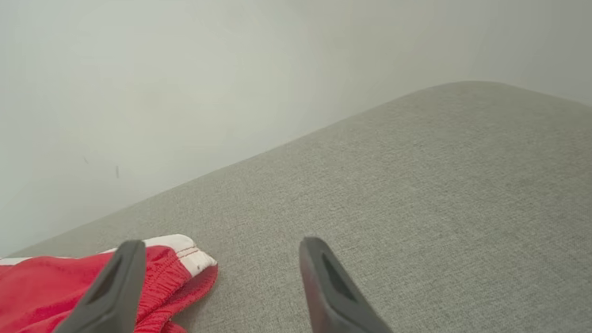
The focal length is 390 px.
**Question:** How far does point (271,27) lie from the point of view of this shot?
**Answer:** The z-distance from the camera to point (271,27) is 563 mm.

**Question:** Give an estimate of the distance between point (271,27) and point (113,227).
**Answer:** The actual distance between point (271,27) and point (113,227) is close to 342 mm.

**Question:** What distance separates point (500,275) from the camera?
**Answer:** The camera's distance to point (500,275) comes out to 206 mm.

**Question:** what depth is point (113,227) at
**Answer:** In camera coordinates, point (113,227) has a depth of 377 mm.

